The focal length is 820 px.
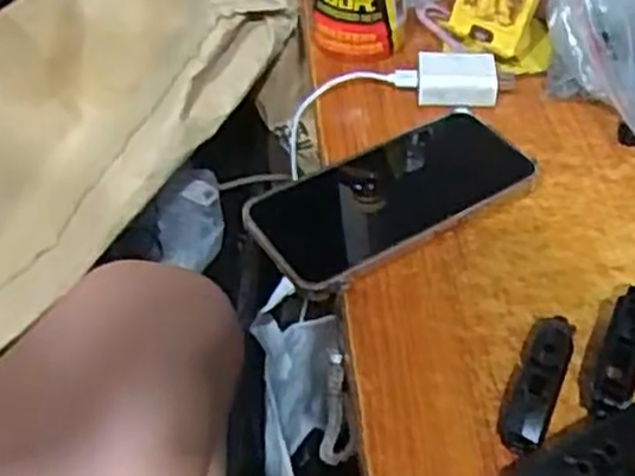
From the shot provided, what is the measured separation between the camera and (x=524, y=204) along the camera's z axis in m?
0.479

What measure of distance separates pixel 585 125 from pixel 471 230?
0.131 m

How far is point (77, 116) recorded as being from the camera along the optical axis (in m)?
0.805

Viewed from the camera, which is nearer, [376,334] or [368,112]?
[376,334]

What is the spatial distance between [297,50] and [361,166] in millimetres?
166

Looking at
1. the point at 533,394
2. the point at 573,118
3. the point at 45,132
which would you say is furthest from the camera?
the point at 45,132

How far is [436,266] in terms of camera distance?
44.7 cm

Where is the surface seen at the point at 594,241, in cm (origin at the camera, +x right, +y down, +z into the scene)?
(15.8, 0.2, 45.6)

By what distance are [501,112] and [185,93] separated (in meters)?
0.290

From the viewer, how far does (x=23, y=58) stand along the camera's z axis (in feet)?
2.482

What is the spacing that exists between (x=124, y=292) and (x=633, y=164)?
318 mm

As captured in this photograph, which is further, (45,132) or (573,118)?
(45,132)

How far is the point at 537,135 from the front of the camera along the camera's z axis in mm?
526

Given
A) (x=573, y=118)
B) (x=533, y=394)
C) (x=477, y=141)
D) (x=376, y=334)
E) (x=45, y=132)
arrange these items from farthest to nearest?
1. (x=45, y=132)
2. (x=477, y=141)
3. (x=573, y=118)
4. (x=376, y=334)
5. (x=533, y=394)

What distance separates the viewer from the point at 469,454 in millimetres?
369

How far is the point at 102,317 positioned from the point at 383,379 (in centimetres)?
14.6

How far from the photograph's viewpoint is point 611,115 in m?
0.530

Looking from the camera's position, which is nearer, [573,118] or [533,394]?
[533,394]

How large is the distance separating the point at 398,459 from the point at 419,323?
76mm

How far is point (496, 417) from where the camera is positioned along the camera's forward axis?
382 mm

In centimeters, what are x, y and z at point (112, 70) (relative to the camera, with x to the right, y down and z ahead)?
(-20.4, -16.9, 82.5)

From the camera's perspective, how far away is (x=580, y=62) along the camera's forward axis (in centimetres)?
51.9

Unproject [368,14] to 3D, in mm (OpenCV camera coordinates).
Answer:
(36, -156, 557)
